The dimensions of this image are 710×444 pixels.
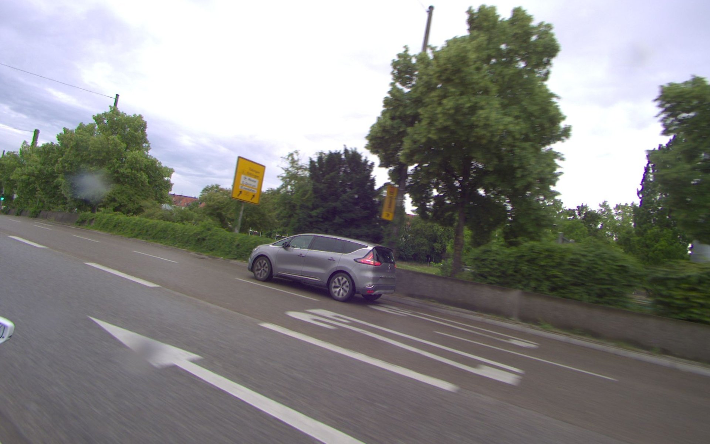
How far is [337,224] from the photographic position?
15.3m

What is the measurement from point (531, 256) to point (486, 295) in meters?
1.70

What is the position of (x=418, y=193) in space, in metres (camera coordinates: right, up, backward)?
(2.93, 1.75, -17.13)

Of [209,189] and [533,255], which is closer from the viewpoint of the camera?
[533,255]

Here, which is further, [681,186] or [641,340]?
[681,186]

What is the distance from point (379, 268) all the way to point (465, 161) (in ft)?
21.4

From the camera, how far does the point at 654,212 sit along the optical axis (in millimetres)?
36401

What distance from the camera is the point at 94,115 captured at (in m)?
29.1

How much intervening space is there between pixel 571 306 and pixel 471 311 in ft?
8.49

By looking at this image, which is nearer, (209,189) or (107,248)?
(107,248)

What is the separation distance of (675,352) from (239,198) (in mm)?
16637

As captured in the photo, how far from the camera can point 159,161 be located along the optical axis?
2992 cm

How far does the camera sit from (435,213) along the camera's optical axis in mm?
17698

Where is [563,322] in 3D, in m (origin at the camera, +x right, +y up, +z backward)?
(5.47, -2.31, -9.67)

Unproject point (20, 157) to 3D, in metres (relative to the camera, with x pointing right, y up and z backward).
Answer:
(-42.70, 9.09, -46.29)

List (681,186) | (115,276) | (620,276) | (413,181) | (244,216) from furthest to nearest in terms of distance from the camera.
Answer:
(244,216)
(413,181)
(681,186)
(620,276)
(115,276)

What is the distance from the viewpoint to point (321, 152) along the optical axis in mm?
17425

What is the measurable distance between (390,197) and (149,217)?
17583 millimetres

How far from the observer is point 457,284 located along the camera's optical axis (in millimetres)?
11232

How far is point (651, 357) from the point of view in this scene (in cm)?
819

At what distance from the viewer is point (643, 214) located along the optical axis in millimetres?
37189

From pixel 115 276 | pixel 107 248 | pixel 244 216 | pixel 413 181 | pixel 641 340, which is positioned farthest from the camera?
pixel 244 216

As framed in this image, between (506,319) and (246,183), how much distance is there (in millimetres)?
13288
